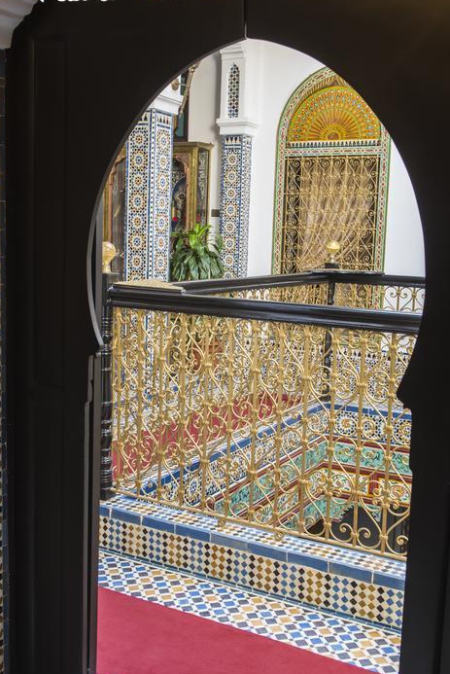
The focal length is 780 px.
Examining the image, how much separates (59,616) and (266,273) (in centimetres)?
787

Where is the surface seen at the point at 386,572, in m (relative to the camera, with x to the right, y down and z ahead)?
(0.69, 1.01, 3.33)

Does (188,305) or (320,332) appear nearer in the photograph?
(188,305)

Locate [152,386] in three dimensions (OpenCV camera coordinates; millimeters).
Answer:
(-405, 275, 4349)

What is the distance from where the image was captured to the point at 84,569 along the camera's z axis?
249 centimetres

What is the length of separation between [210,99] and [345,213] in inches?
94.5

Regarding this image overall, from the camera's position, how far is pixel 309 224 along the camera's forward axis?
9.63 m

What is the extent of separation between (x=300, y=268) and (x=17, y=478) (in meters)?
7.53

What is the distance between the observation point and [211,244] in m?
9.86

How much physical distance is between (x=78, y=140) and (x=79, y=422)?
86cm

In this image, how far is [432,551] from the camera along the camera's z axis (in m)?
1.91

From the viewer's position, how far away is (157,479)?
165 inches

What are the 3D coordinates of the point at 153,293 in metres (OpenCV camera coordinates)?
(-0.36, -0.22, 3.97)

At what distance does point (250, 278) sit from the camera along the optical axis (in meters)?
5.89

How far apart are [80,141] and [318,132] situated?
7.58m

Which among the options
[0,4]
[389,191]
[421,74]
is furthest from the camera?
[389,191]

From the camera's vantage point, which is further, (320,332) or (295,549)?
(320,332)

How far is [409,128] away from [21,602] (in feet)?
6.38

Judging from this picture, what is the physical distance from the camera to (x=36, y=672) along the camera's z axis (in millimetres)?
2616

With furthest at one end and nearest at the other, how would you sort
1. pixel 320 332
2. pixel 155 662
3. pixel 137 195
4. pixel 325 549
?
pixel 137 195 > pixel 320 332 > pixel 325 549 > pixel 155 662

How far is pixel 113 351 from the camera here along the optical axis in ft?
14.1

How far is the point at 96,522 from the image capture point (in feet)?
8.28

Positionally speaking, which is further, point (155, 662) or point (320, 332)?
point (320, 332)
